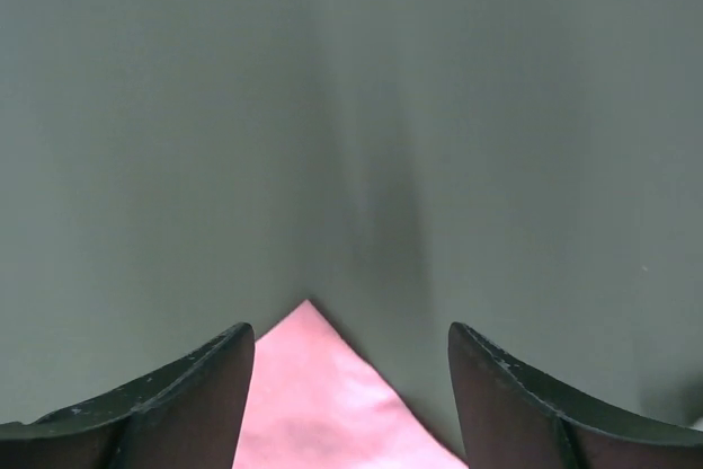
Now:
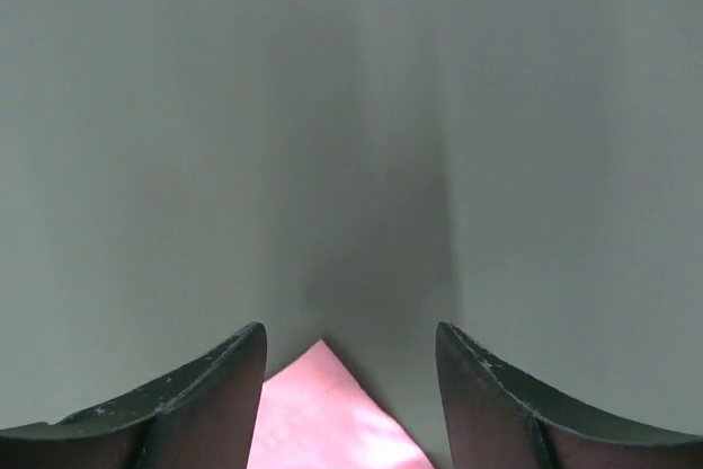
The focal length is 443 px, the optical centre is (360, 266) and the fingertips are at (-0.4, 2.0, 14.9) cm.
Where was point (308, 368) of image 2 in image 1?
[295, 324]
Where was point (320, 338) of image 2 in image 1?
[306, 298]
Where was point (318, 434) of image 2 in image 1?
[307, 381]
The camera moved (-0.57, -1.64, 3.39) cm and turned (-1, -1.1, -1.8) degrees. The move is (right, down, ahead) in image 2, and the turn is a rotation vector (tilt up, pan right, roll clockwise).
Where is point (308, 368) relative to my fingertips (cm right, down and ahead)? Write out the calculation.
In image 1: (295, 324)
Lens distortion: small
Corrected for the turn = (295, 324) rotated by (1, 1.1, 1.8) degrees = (302, 314)
Parallax in y = 314 - 368 = -54 px
Pixels from centre = 314 - 266 = 48 px
Depth = (focal length · move down - pixels from centre · move ahead) / parallax = (443 · (-1.64) - 48 · 3.39) / (-54) = (-726.52 - 162.72) / (-54) = -889.24 / (-54) = 16.5 cm
Right of the camera = (x - centre x) · depth / focal length = (308 - 360) · 16.5 / 443 = -1.9 cm
Down from the camera = (y - centre y) · depth / focal length = (368 - 266) · 16.5 / 443 = 3.8 cm
Offset = (right, down, depth) - fingertips = (-1.9, 3.8, 16.5) - (-0.4, 2.0, 14.9) = (-1.5, 1.8, 1.6) cm
If I closed now, would that point be between the fingertips? no
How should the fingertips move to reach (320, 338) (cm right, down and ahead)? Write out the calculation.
In image 1: (306, 298)
Lens distortion: small
Corrected for the turn = (306, 298) rotated by (1, 1.1, 1.8) degrees = (314, 289)
Parallax in y = 289 - 338 = -49 px
Pixels from centre = 289 - 266 = 23 px
Depth = (focal length · move down - pixels from centre · move ahead) / parallax = (443 · (-1.64) - 23 · 3.39) / (-49) = (-726.52 - 77.97) / (-49) = -804.49 / (-49) = 16.4 cm
Right of the camera = (x - centre x) · depth / focal length = (320 - 360) · 16.4 / 443 = -1.5 cm
Down from the camera = (y - centre y) · depth / focal length = (338 - 266) · 16.4 / 443 = 2.7 cm
Offset = (right, down, depth) - fingertips = (-1.5, 2.7, 16.4) - (-0.4, 2.0, 14.9) = (-1.1, 0.7, 1.5) cm
If I closed now, would that point be between the fingertips? maybe
